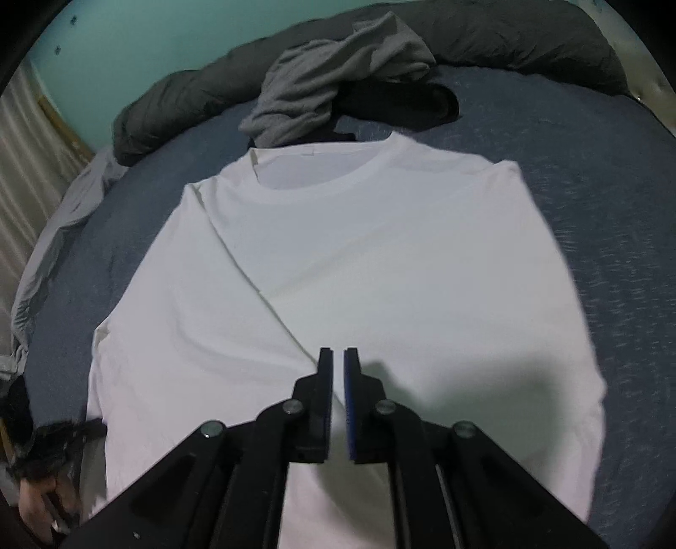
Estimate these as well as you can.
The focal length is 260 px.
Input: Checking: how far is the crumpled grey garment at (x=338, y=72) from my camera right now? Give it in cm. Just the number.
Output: 30.7
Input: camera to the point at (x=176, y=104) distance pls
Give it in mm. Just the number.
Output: 555
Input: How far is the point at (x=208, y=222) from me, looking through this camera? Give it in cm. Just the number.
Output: 25.9
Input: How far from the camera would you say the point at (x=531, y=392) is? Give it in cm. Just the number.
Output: 10.5
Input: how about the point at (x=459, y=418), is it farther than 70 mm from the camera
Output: Yes
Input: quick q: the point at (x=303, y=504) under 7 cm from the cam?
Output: No
